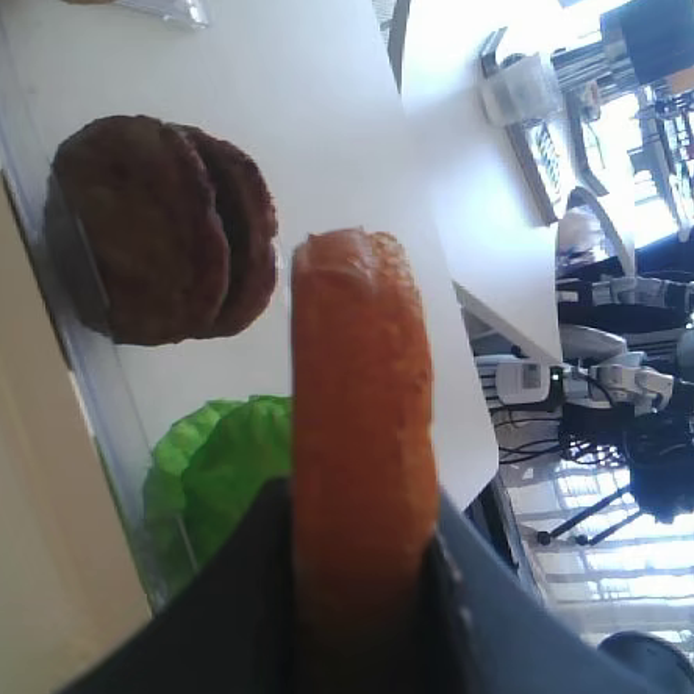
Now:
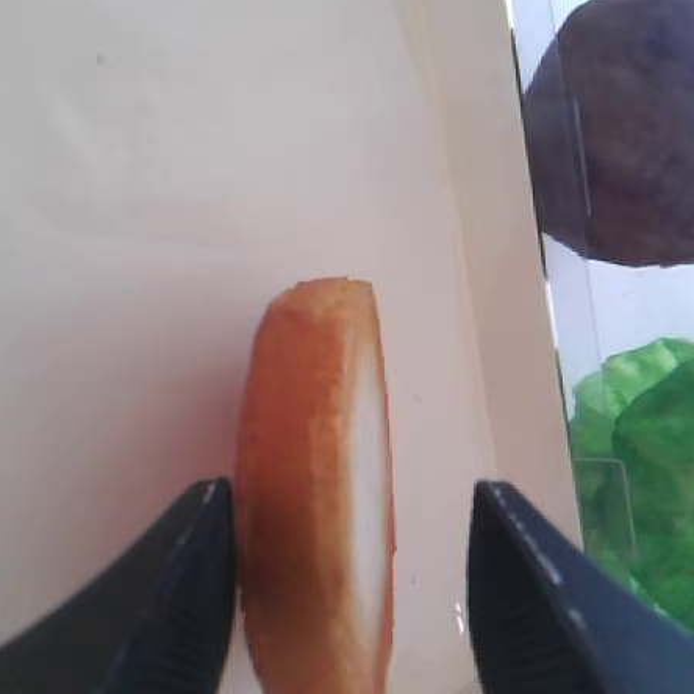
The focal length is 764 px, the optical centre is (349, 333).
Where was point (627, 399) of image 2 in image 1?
[190, 457]
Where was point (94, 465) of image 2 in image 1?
out of view
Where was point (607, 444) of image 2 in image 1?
[182, 499]
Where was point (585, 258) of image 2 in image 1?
[114, 344]
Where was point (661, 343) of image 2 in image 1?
[208, 405]
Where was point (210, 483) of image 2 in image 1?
on the gripper
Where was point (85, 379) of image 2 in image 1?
out of view
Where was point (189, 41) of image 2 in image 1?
out of view
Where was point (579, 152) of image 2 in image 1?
[89, 257]
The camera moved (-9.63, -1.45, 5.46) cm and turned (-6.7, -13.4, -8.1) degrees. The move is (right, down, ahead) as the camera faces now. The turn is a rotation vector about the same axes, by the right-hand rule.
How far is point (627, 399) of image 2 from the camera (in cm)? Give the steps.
Same point in image 1: (190, 457)
Lens distortion: small
With the camera's turn undone = (190, 457) rotated by (6.7, 13.4, 8.1) degrees = (362, 354)
Parallax in x = 362 - 627 = -265 px
Pixels from centre = 362 - 349 = 13 px
Depth = (focal length * move right - pixels from centre * move ahead) / parallax = (764 * (-9.63) - 13 * 5.46) / (-265) = (-7357.32 - 70.98) / (-265) = -7428.3 / (-265) = 28.0 cm
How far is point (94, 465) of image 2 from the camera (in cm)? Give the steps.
Same point in image 1: out of view, so can't triangulate
Estimated depth ~ 16.3 cm
